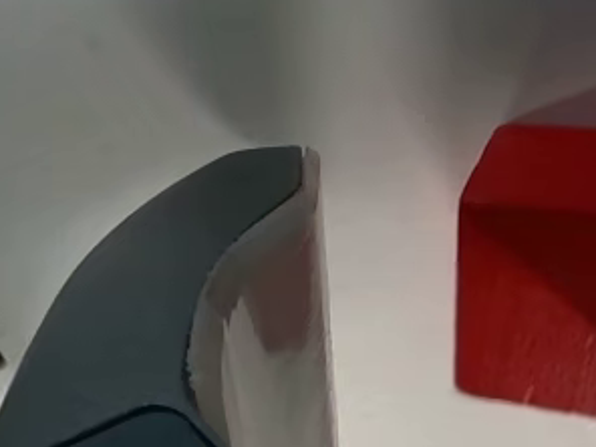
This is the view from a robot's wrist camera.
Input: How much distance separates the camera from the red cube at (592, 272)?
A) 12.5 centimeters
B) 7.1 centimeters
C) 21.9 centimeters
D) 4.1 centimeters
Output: A) 12.5 centimeters
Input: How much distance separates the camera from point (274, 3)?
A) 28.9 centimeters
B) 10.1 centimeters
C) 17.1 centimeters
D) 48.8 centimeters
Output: C) 17.1 centimeters
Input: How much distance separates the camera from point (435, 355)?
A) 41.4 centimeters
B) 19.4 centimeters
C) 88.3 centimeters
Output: B) 19.4 centimeters
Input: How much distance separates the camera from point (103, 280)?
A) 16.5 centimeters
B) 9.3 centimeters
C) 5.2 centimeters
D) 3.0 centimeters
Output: B) 9.3 centimeters
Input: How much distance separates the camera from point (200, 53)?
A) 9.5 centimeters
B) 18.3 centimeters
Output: B) 18.3 centimeters
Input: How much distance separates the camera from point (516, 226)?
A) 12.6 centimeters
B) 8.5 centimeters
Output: A) 12.6 centimeters
